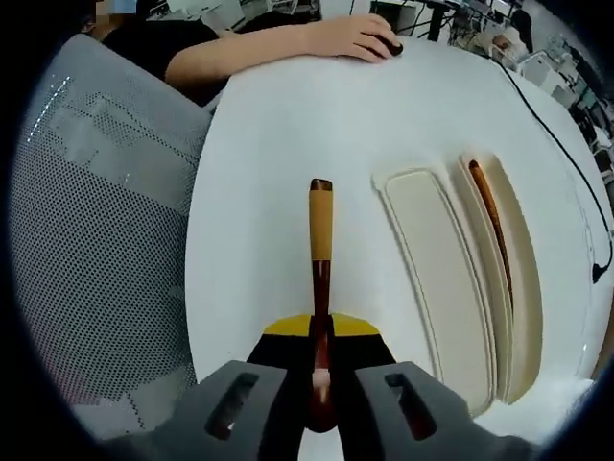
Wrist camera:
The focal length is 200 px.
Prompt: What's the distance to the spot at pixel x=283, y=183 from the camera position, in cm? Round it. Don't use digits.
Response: sixteen centimetres

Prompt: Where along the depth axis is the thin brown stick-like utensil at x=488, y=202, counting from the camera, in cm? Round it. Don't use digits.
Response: thirteen centimetres

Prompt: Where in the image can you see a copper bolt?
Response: not in this picture

